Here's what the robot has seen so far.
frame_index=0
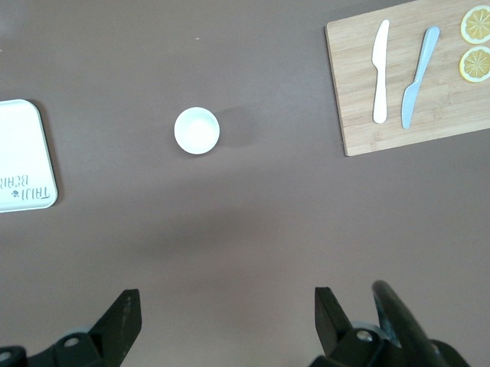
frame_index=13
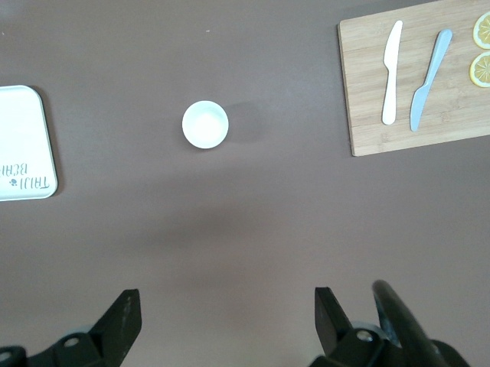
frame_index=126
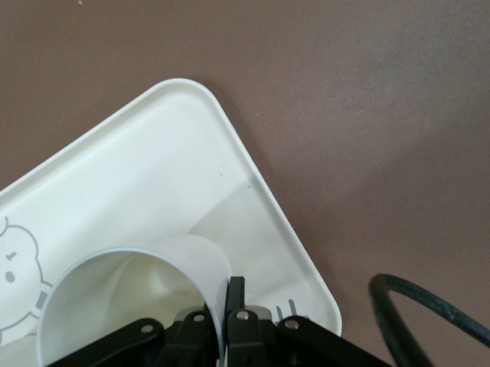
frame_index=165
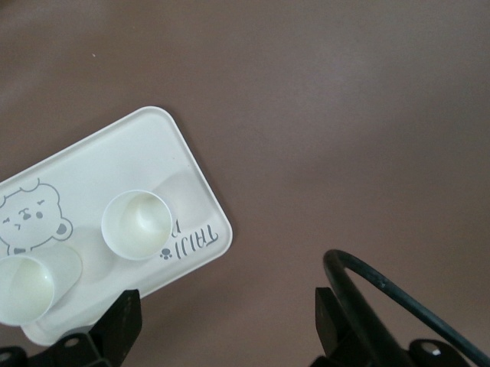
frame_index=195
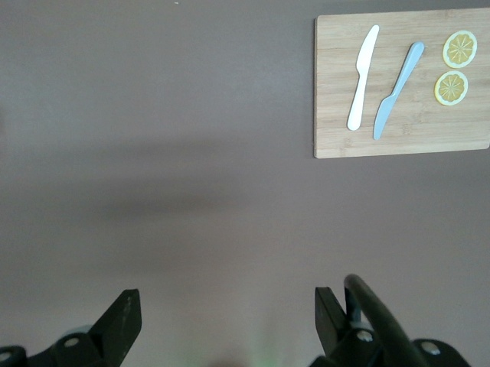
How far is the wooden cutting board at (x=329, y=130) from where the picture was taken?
52.8cm
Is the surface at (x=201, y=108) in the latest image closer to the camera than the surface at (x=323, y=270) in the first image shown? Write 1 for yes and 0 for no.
1
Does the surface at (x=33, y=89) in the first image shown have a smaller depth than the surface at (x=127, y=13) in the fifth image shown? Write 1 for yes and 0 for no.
0
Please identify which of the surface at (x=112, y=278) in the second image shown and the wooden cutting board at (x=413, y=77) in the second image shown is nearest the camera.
the wooden cutting board at (x=413, y=77) in the second image shown
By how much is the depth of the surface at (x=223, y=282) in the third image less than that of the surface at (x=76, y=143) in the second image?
42.3cm
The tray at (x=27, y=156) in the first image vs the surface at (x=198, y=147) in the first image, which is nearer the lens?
the surface at (x=198, y=147) in the first image
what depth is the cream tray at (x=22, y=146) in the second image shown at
58.2cm
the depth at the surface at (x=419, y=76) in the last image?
51.2cm
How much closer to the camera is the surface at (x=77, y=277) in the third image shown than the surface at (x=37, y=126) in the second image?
44.5cm
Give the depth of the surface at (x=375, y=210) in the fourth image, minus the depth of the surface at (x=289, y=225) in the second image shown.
-17.8cm
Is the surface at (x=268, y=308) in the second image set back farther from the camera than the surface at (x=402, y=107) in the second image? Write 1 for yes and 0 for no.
1
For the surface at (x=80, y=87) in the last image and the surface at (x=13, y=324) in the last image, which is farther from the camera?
the surface at (x=13, y=324) in the last image
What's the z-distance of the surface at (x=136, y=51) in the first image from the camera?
55.1cm
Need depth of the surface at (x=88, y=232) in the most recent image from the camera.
56.8cm
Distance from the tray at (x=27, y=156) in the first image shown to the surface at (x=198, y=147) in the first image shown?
37.7cm
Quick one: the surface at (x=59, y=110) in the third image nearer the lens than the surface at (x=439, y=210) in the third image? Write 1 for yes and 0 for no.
0
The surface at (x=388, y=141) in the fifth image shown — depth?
53.8cm
